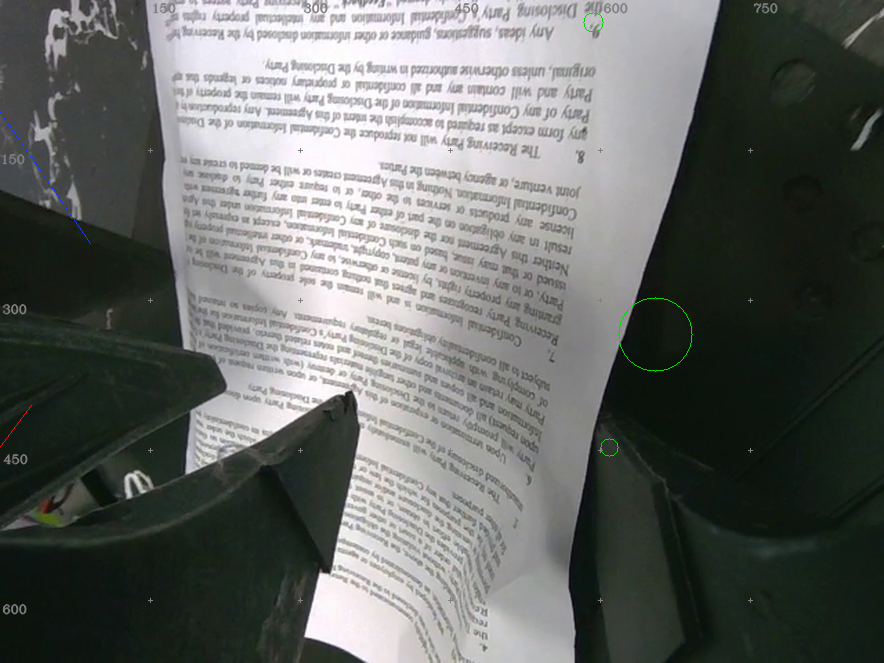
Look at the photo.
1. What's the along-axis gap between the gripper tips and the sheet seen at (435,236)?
Close to 4.7 cm.
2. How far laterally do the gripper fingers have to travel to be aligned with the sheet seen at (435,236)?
0.8 cm left, more or less.
